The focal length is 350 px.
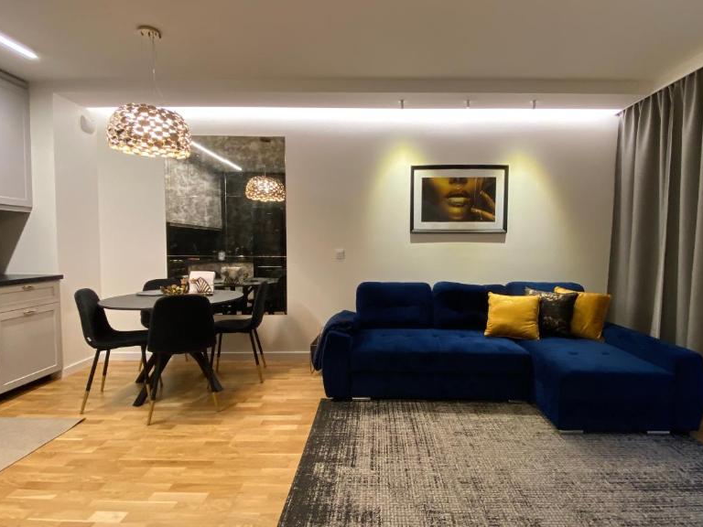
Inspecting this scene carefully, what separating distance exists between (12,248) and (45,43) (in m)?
1.91

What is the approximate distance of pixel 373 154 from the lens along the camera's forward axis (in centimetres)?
374

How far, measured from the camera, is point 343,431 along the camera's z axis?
7.81 ft

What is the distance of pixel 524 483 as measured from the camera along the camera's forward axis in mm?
1790

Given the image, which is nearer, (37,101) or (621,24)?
(621,24)

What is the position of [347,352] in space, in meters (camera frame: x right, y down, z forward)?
(-0.01, 0.72, 2.79)

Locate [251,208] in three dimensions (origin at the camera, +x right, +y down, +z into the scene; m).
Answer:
(-1.06, -0.60, 3.85)

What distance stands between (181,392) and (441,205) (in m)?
3.07

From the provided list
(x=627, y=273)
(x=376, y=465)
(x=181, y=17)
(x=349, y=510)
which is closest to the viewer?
(x=349, y=510)

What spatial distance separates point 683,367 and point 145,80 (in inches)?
189

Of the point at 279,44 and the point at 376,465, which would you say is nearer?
the point at 376,465

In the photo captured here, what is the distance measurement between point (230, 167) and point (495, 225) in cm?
295

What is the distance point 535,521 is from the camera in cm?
154

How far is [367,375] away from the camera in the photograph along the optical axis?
2.80 metres

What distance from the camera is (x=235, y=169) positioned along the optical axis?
386cm

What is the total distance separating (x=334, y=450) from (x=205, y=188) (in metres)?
3.00

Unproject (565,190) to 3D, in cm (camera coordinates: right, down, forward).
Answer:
(233, -79, 359)

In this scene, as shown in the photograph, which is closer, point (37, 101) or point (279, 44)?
point (279, 44)

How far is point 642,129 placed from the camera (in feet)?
10.2

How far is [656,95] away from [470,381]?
307cm

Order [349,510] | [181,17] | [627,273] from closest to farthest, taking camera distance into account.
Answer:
[349,510] < [181,17] < [627,273]

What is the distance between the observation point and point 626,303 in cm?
319

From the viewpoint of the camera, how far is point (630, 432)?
2.25m
